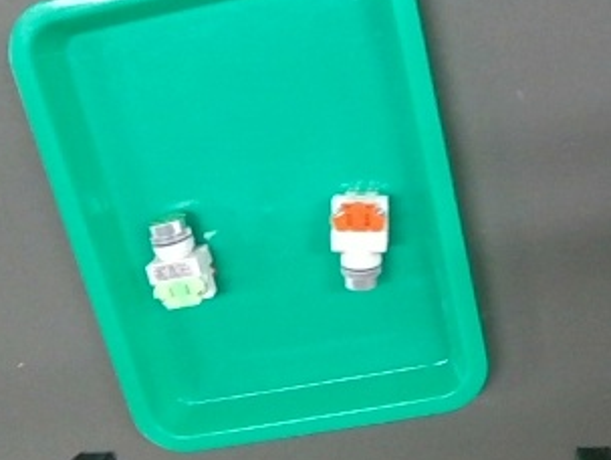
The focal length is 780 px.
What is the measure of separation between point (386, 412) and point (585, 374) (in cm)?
14.9

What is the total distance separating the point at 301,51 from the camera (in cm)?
51.6

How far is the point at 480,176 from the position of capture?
1.720 feet

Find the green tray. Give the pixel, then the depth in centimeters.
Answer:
(275,59), 52.1 centimeters

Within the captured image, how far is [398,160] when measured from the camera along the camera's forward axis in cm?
52.8

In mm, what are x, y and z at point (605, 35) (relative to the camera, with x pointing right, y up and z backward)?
(193, 125, -480)

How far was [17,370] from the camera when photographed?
633 mm

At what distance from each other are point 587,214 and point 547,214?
0.028 meters

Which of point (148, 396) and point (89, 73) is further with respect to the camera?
point (148, 396)

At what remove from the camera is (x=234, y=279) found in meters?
0.578

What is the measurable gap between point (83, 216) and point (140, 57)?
0.115 meters

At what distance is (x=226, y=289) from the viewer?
0.582 meters

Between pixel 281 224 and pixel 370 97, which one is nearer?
pixel 370 97

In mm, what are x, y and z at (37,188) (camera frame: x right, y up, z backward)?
(-189, 30, -582)

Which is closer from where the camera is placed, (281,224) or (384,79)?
(384,79)

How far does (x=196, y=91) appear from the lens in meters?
0.538

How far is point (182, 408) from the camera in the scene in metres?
0.609

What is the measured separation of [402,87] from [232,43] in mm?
116
